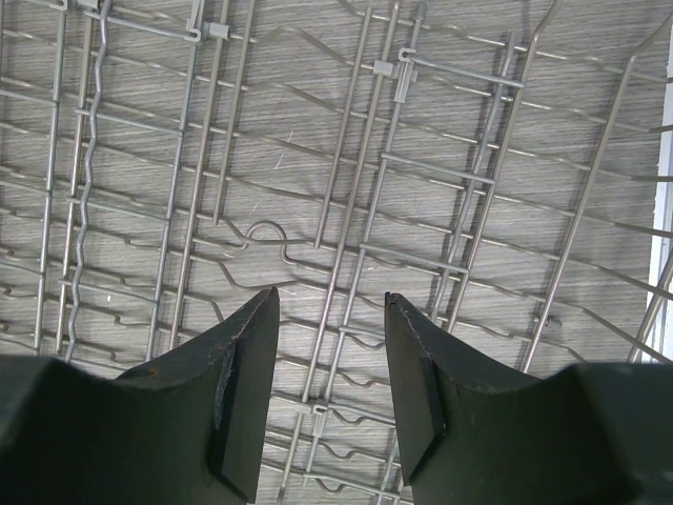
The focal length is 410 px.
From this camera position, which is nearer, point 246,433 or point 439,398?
point 439,398

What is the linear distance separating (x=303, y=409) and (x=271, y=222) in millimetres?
135

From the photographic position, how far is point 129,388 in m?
0.045

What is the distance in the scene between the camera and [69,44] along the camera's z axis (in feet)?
0.862

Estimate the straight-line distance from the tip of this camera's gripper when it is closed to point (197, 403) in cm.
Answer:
8.7

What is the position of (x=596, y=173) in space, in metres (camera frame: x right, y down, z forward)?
(0.159, -0.049, 0.251)

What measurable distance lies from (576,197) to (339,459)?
0.808 feet

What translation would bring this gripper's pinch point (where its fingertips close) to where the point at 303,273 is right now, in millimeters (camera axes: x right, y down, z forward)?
(-21, -4, 132)

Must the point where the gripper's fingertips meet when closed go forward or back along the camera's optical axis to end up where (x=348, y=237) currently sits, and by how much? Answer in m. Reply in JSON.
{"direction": "forward", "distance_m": 0.126}

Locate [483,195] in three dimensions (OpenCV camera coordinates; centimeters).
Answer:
(9.3, -3.7, 26.4)

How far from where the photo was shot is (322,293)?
0.931 feet

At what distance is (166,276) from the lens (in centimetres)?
28.8

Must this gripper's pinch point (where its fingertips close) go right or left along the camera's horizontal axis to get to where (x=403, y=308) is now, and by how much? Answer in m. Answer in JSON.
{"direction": "right", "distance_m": 0.022}

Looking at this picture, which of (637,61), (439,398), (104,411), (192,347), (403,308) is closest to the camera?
(104,411)

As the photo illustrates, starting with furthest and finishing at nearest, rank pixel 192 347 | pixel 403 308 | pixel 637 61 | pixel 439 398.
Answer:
pixel 637 61
pixel 403 308
pixel 192 347
pixel 439 398

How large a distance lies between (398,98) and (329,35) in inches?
2.34

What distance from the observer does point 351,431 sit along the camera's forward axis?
29.9 cm

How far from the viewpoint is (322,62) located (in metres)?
0.257

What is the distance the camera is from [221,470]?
0.255 feet

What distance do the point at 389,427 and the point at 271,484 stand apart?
102 millimetres

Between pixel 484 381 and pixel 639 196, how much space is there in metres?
0.259

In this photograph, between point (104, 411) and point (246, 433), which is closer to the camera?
point (104, 411)

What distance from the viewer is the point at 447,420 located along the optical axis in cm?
6.6

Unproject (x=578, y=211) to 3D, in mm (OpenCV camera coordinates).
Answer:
(151, -25, 257)

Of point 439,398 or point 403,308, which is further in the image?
point 403,308

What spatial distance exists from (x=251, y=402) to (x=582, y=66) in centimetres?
26.9

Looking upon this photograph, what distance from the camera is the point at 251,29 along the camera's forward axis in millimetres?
256
